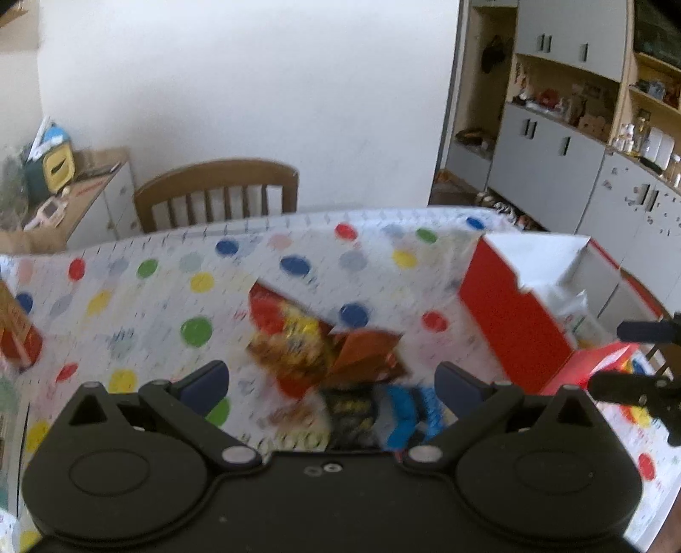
Of the spot at pixel [315, 66] and the spot at pixel [406, 436], the one farther from the camera is the spot at pixel [315, 66].
Of the spot at pixel [152, 139] and the spot at pixel [144, 223], the one farther from the camera is the spot at pixel [152, 139].
Of the spot at pixel [99, 83] and the spot at pixel [531, 153], the one farther from the camera is the spot at pixel [531, 153].
The actual distance between the spot at pixel [406, 436] and the spot at pixel [315, 66] is close to 1148 millimetres.
